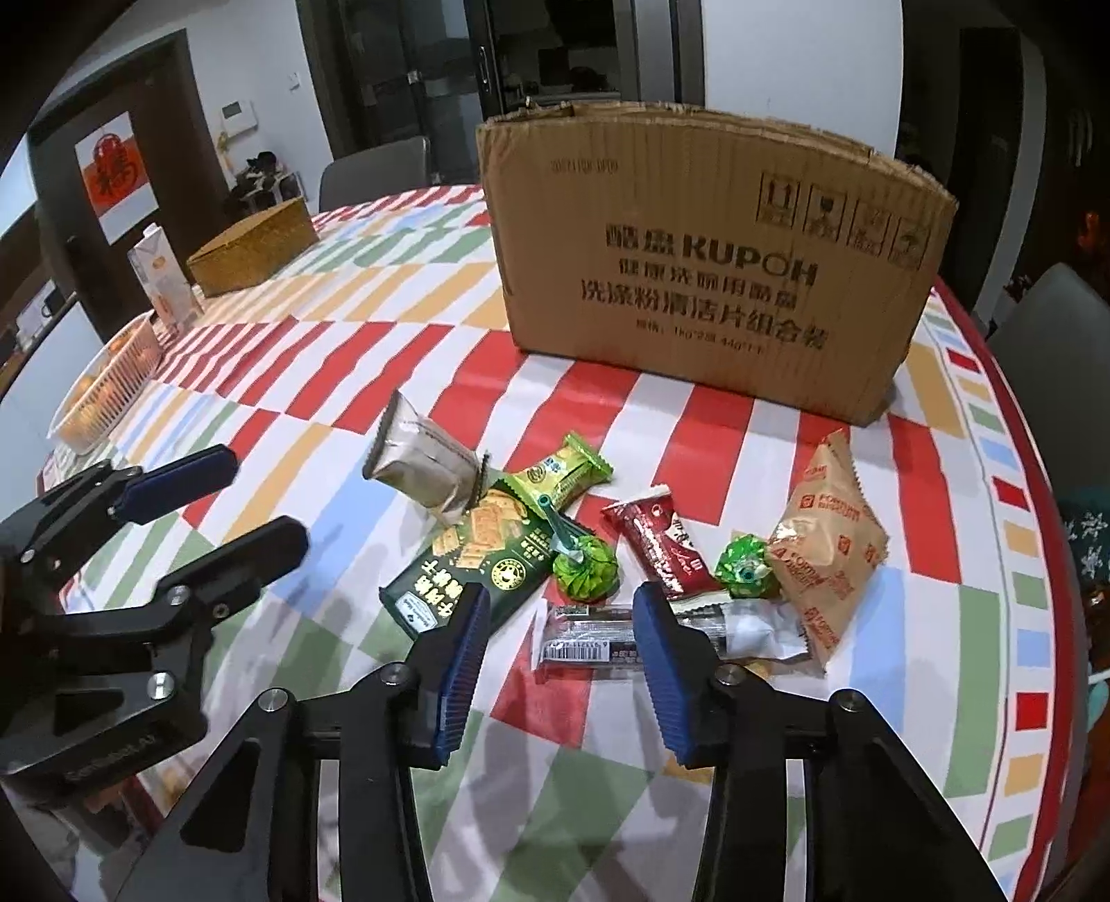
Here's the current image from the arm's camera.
(1) Drawing a vertical line through the red bar, how many of the dark green cracker pack and the red bar lie strictly to its left in the picture: one or none?
Solution: one
(2) To shift the view from the dark green cracker pack toward the red bar, should the camera pan right or left?
Solution: right
